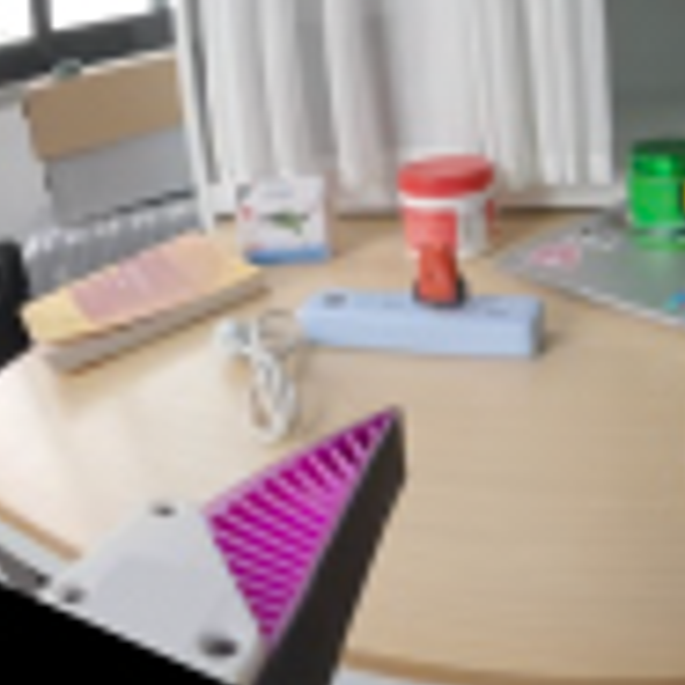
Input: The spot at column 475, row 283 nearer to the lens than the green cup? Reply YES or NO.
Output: NO
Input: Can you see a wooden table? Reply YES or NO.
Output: YES
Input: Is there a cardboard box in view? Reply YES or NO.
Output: YES
